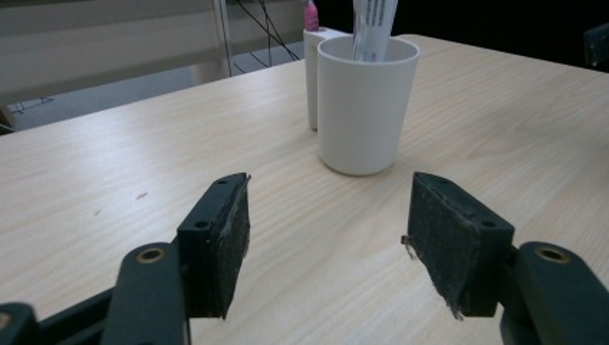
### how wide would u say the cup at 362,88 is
Approx. 0.068 m.

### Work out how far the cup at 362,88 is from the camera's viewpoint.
Approx. 0.215 m.

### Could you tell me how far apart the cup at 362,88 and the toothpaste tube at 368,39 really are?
Approx. 0.031 m.

